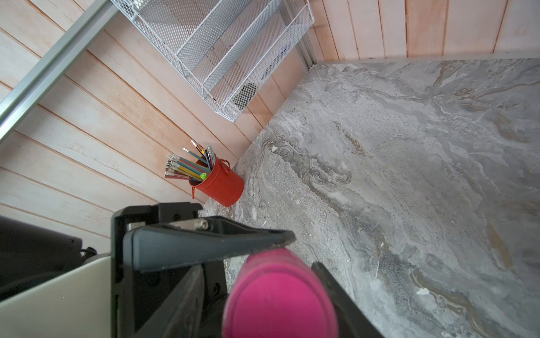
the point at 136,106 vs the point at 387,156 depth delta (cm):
13.7
